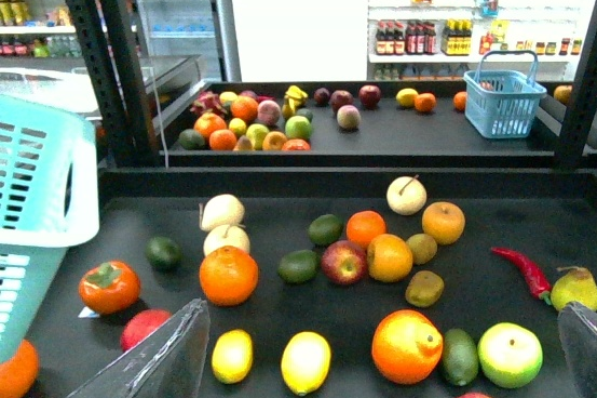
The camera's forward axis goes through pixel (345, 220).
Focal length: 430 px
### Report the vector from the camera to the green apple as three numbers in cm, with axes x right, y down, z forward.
[21.8, 17.8, 56.6]

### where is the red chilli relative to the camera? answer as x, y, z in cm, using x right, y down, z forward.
[32.7, 8.9, 77.4]

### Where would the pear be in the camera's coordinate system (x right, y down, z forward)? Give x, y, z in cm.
[36.7, 10.8, 68.2]

